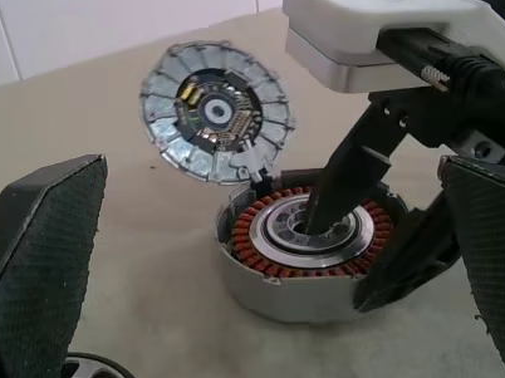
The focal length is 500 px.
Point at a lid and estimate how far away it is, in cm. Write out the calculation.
Location: (219, 118)
Opposite edges: (148, 75), (281, 148)
Size in the image = √((281 − 148)² + (148 − 75)²) = 152 px
Physical size ≈ 7.8 cm
Depth = focal length × physical size / size in the image = 500 × 7.8 / 152 = 25.7 cm
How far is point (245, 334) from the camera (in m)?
0.210
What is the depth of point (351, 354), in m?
0.195
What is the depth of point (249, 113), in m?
0.248
